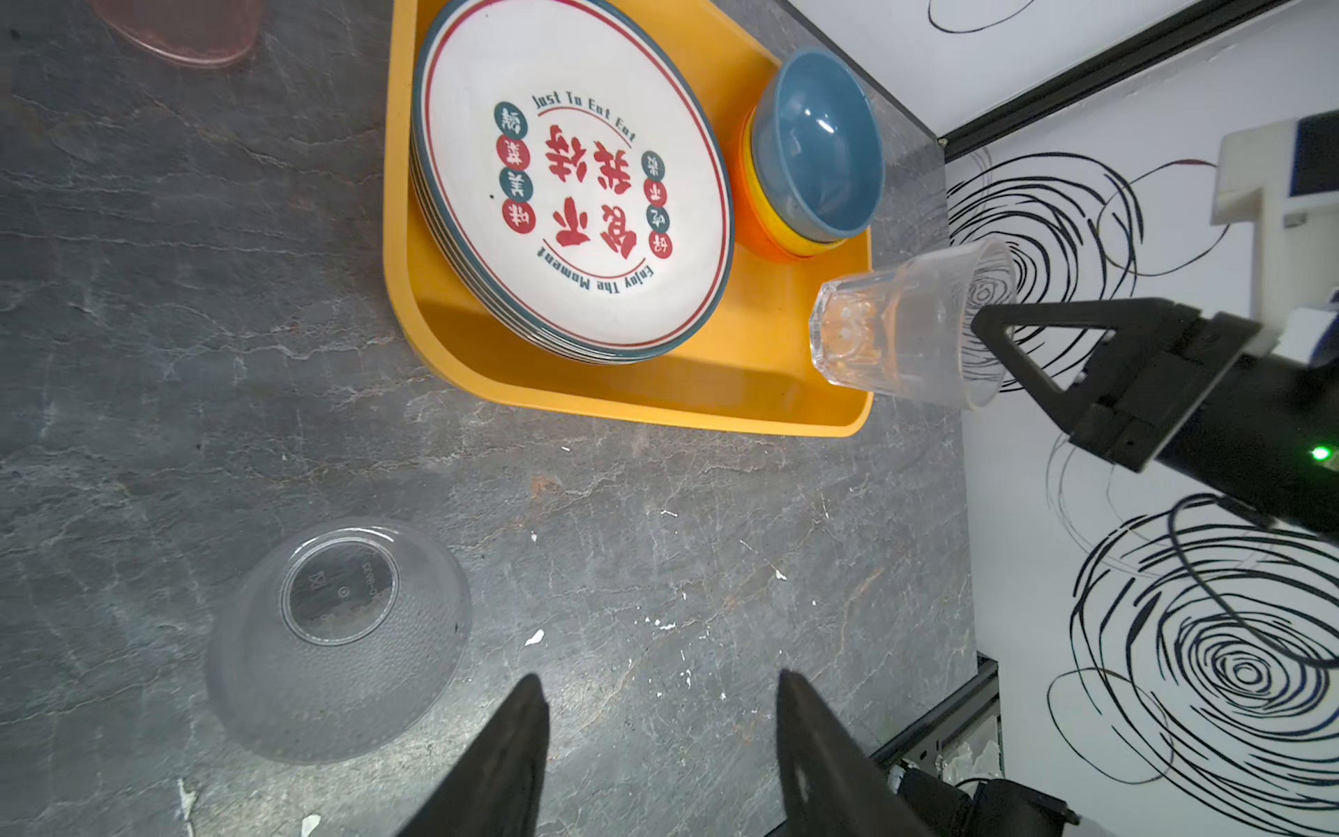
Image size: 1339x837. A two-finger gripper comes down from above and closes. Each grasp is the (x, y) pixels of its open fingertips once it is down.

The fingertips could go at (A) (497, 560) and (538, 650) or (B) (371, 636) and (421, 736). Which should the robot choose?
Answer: B

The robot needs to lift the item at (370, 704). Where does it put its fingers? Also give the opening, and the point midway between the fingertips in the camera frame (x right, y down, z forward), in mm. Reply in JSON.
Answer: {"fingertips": [[365, 628], [405, 763]], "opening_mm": 55, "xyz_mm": [-111, 101, 186]}

